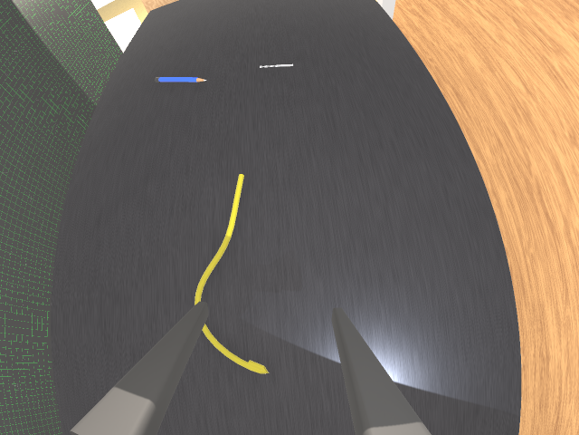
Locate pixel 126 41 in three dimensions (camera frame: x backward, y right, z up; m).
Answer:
(-1.395, -1.203, 1.297)

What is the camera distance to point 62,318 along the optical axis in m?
0.28

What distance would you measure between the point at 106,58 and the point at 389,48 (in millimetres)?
886

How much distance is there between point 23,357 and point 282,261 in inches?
23.50

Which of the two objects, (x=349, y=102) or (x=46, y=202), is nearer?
(x=349, y=102)

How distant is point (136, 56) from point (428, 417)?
2.759 ft

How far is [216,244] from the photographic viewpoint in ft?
0.97

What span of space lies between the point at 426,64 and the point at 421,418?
2.735 feet

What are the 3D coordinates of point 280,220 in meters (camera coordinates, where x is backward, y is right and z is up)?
(-0.298, -0.010, -0.004)

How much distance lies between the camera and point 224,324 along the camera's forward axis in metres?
0.26

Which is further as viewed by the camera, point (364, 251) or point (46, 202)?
point (46, 202)

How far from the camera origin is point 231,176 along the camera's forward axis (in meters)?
0.33

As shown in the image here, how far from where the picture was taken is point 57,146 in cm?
48.3

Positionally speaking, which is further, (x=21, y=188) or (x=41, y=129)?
(x=41, y=129)

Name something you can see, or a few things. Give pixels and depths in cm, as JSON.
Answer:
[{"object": "pencil", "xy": [179, 79], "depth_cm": 40.3}]

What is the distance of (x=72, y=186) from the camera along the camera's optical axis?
359 mm

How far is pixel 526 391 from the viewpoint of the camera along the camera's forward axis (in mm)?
304

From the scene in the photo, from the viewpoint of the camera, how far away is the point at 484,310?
23.5 cm
